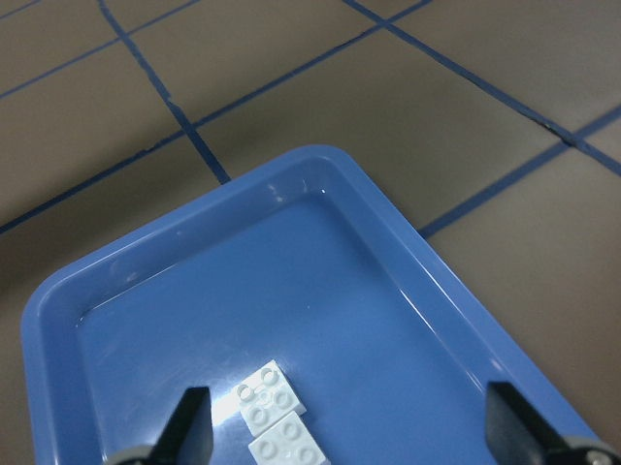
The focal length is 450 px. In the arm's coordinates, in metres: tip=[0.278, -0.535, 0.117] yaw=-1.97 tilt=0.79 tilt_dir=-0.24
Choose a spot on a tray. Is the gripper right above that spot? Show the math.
Tray: pixel (292, 265)
Where the gripper would land: (371, 464)
Gap right in the picture ~ -0.045 m
Gap up in the picture ~ 0.135 m
Picture right, in the arm's axes = (cos(yaw), sin(yaw)) = (cos(-1.97), sin(-1.97)) = (-0.389, -0.921)
Picture up, in the arm's axes = (-sin(yaw), cos(yaw)) = (0.921, -0.389)
Move = gap right * picture right + gap up * picture up = -0.045 * (-0.389, -0.921) + 0.135 * (0.921, -0.389) = (0.142, -0.011) m
New position = tip + move = (0.278, -0.535) + (0.142, -0.011) = (0.420, -0.546) m
Distance to move = sqrt(0.142**2 + (-0.011)**2) = 0.142 m
Lined up (within 0.02 m)? 0.142 >= 0.02, so no
